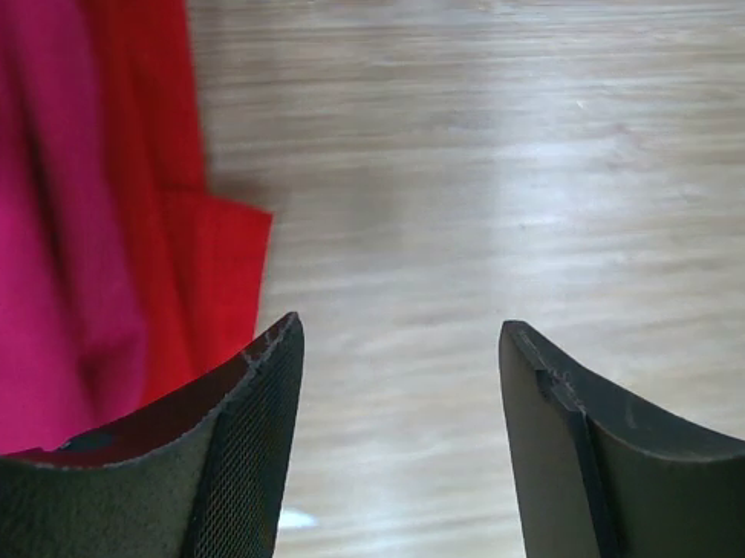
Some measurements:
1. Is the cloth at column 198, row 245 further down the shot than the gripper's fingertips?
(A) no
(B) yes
A
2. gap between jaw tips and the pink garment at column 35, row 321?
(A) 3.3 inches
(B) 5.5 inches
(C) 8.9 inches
A
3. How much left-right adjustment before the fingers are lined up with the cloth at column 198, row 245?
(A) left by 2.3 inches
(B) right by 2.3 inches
A
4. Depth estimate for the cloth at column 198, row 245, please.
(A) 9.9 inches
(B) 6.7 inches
B
